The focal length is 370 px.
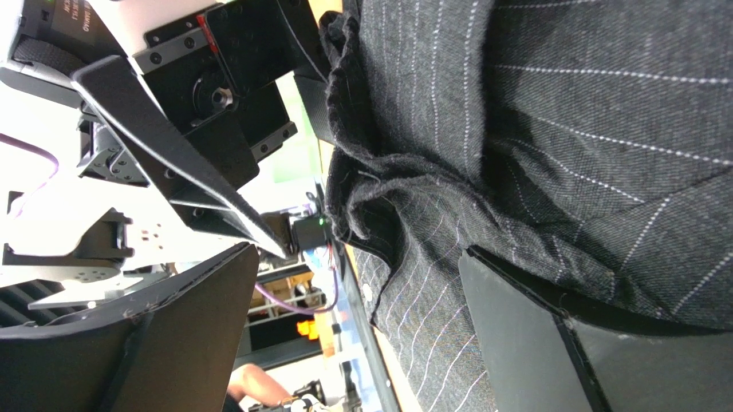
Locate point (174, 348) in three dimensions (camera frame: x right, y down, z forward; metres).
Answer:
(-0.043, 0.033, 0.084)

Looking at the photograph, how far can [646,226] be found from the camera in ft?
0.255

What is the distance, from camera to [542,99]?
0.307 feet

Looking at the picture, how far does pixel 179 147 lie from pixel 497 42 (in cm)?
15.7

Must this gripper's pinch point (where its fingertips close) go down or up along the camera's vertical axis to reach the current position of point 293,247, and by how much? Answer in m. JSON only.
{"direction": "down", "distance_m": 0.061}

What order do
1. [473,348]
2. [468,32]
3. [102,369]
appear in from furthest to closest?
1. [473,348]
2. [468,32]
3. [102,369]

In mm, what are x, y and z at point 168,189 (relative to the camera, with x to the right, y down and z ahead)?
(-111, -9, 211)

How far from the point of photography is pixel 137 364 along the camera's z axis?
0.070 metres

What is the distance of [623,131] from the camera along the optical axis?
0.249ft

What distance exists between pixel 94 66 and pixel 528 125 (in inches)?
7.55

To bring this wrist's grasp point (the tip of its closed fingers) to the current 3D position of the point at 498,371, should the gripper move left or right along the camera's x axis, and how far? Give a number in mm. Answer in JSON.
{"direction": "right", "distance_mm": 41}

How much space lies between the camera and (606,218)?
8.7 centimetres

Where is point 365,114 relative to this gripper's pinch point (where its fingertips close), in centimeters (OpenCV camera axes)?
(0.2, -6.0, 2.5)

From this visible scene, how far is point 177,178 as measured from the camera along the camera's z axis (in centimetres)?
21.3

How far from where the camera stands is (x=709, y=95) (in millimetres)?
61

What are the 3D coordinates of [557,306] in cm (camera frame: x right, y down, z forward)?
(4.3, 2.2, 8.0)

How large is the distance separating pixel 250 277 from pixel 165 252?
0.476 meters

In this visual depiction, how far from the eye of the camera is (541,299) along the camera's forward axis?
0.280 ft

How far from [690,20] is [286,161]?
594mm

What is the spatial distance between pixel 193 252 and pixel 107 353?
544 mm

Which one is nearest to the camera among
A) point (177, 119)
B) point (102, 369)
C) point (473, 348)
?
point (102, 369)

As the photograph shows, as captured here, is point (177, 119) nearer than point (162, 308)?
No

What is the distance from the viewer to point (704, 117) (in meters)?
0.062

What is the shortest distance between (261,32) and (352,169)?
11.6cm

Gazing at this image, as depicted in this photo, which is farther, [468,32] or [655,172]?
[468,32]

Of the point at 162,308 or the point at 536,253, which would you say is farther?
the point at 536,253

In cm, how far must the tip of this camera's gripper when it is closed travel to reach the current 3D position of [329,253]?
58.0
